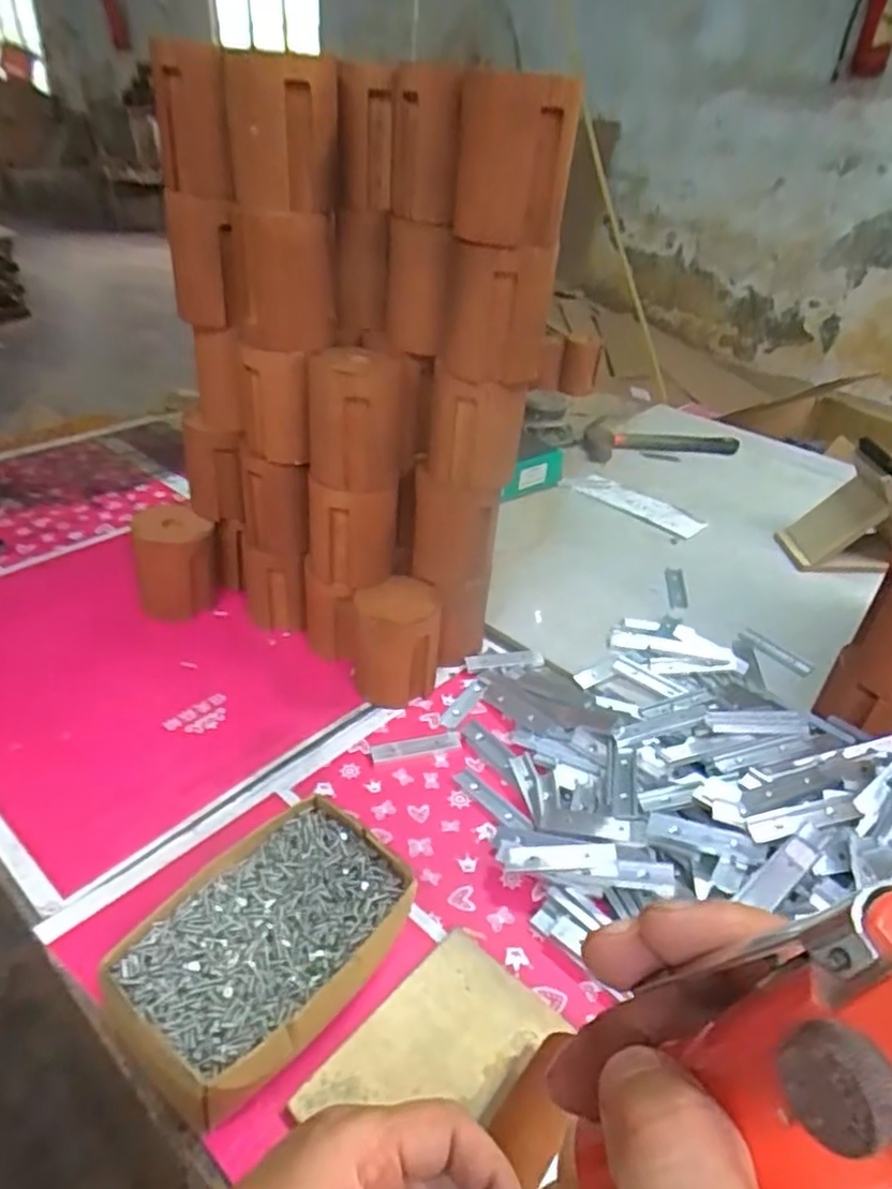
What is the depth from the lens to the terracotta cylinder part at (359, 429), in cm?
61.6
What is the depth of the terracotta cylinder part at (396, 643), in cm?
67.4
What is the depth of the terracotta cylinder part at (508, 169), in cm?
49.3
